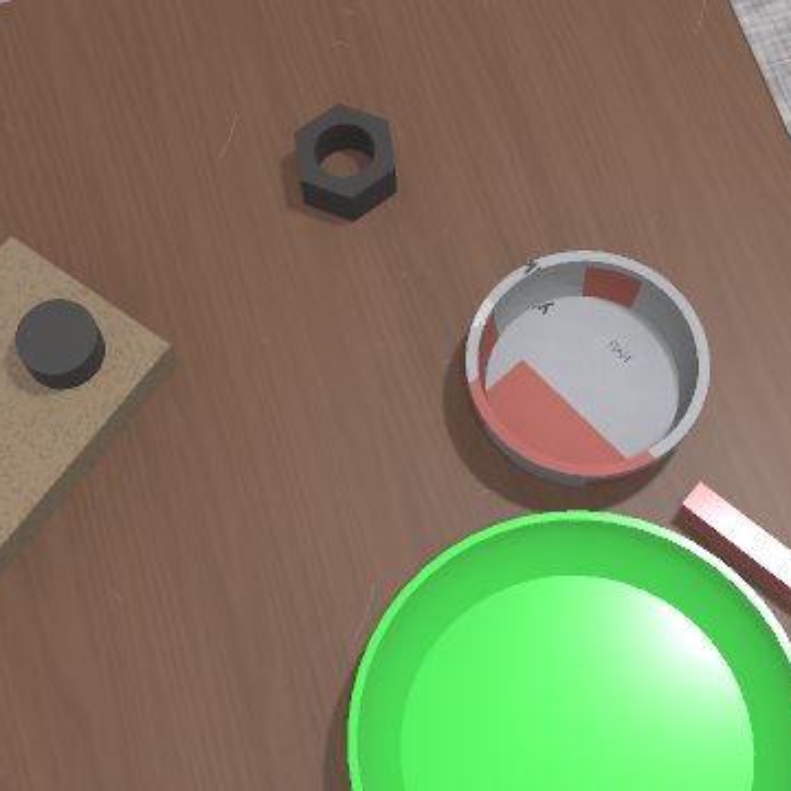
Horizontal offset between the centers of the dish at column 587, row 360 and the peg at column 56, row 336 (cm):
16.6
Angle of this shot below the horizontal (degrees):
68
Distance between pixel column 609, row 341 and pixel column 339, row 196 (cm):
10.2
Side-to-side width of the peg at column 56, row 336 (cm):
2.6
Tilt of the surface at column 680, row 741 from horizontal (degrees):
0
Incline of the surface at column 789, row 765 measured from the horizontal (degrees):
61
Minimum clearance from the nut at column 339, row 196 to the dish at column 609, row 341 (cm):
5.7
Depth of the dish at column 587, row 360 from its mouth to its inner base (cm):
2.0
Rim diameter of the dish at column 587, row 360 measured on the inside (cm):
6.9
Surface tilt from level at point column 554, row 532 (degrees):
66
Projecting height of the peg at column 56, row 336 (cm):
1.3
